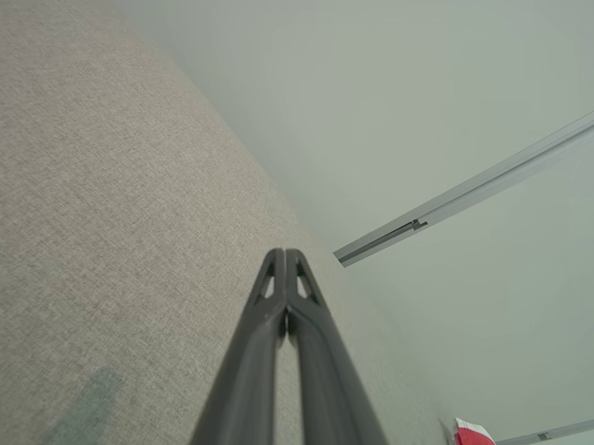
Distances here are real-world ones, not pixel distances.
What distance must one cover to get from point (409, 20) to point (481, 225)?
507mm

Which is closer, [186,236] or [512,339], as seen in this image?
[186,236]

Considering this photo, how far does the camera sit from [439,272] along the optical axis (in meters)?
0.841

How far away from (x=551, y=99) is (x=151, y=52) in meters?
0.755

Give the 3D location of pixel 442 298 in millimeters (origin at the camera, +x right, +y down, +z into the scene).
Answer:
(425, 223, 874)

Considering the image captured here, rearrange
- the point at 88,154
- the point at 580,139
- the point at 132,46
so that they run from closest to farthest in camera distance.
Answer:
the point at 88,154 → the point at 132,46 → the point at 580,139

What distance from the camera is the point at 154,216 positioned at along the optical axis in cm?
21.2

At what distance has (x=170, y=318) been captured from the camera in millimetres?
180

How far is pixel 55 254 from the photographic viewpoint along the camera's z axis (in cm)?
14.8

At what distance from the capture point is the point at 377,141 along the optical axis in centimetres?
70.2

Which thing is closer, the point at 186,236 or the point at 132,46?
the point at 186,236

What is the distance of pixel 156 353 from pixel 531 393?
51.38 inches

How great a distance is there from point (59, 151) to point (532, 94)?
80.6cm

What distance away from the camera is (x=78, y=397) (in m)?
0.126

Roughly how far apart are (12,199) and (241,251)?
16.1cm

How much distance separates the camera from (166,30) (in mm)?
645

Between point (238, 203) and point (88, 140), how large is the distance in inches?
5.64

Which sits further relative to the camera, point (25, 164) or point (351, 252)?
point (351, 252)

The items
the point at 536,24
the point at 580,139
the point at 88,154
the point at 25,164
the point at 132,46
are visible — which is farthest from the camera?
the point at 580,139

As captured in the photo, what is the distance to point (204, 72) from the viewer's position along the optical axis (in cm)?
67.6

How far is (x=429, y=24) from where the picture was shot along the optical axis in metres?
0.592

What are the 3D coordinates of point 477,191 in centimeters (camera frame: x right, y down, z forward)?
(44.0, -7.6, 73.5)

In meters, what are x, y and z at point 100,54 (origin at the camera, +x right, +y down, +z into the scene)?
(-0.180, -0.154, 0.272)
